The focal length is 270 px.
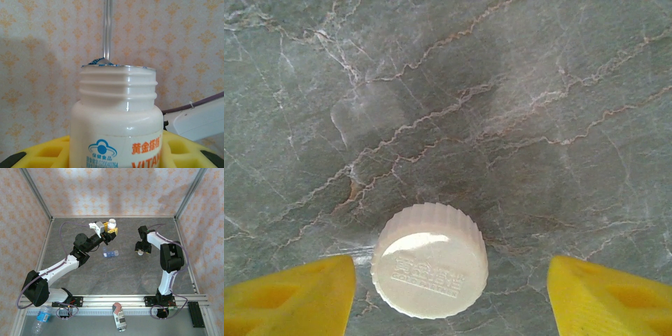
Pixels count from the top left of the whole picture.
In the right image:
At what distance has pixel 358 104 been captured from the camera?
9.0 centimetres

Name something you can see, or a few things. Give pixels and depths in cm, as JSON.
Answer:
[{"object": "white ribbed bottle cap", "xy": [429, 260], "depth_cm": 9.1}]

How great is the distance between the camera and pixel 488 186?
0.326 ft

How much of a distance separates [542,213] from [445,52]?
67 mm

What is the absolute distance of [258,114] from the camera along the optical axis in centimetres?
9.2

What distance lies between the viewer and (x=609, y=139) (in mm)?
93

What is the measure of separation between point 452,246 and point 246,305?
0.055 m

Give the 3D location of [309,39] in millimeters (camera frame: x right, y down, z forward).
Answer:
(-44, -39, 84)

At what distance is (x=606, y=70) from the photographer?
0.086 metres

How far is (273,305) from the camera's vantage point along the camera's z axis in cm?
7.1

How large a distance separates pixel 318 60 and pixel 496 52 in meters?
0.056

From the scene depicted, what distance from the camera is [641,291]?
0.228 ft

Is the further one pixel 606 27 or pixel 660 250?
pixel 660 250

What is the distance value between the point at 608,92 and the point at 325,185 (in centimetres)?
10.2

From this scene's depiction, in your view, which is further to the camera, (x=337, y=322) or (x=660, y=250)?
(x=660, y=250)

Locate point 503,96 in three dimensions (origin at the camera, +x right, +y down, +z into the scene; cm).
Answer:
(1.7, -2.3, 8.9)

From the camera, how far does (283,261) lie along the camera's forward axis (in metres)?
0.111
